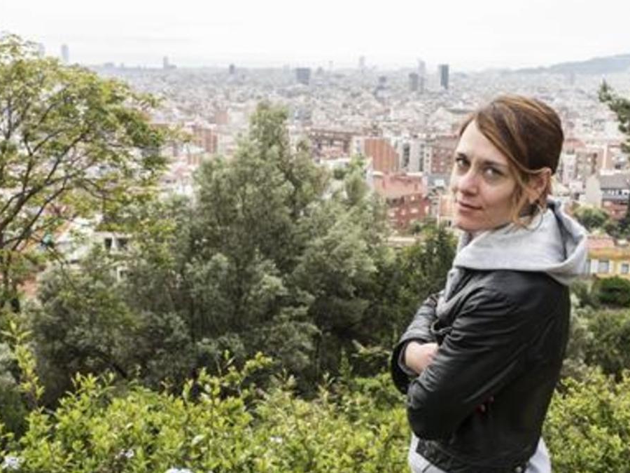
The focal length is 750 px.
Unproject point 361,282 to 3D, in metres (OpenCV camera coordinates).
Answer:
(0.84, 0.82, 13.51)

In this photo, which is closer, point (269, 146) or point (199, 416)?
point (199, 416)

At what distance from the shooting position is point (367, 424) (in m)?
2.99

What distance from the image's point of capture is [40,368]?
37.5 ft

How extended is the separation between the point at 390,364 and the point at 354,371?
9.76 meters

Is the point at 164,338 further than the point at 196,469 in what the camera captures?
Yes

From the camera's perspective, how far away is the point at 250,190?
11.6 m

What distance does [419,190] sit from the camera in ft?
229

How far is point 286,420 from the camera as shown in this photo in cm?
249

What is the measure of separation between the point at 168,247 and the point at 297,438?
9.13 meters

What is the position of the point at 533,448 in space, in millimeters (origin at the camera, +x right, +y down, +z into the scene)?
(426, 413, 1458)

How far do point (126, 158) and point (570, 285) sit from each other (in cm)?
870

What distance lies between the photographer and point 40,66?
8811mm

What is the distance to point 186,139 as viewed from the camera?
401 inches

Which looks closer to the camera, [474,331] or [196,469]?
[474,331]

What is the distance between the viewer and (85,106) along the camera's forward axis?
903 cm

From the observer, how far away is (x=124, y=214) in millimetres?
10015

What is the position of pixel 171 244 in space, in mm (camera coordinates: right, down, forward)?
(-2158, 116, 11397)

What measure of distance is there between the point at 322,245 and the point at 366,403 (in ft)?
28.4

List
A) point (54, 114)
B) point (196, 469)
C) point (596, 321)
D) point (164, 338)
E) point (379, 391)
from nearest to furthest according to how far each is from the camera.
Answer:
point (196, 469)
point (379, 391)
point (54, 114)
point (164, 338)
point (596, 321)

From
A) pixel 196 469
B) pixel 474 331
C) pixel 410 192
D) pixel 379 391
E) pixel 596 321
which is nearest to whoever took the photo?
pixel 474 331

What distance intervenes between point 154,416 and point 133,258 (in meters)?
9.22

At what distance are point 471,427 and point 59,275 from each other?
1065 cm
